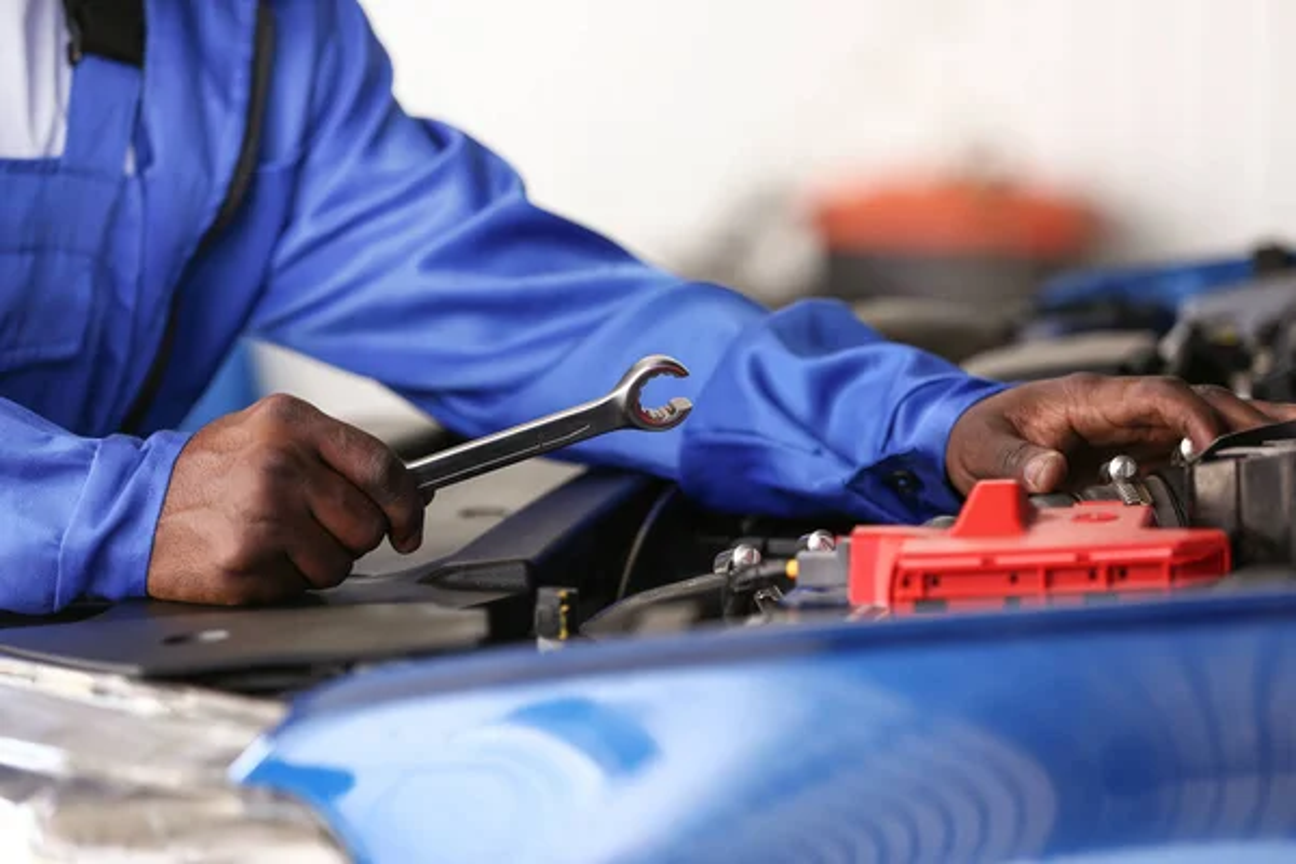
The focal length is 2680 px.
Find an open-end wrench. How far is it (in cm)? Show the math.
Pixel: (560, 428)
Endpoints: (415, 478), (687, 374)
Span in the image = sqrt((687 - 415)^2 + (478 - 374)^2) = 291 px
True span ≈ 12.0 cm
Depth = focal length * true span / span in the image = 2680 * 12.0 / 291 = 110.5 cm
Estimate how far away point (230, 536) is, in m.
1.067
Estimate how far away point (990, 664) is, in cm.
84.2
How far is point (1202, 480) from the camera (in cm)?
100.1
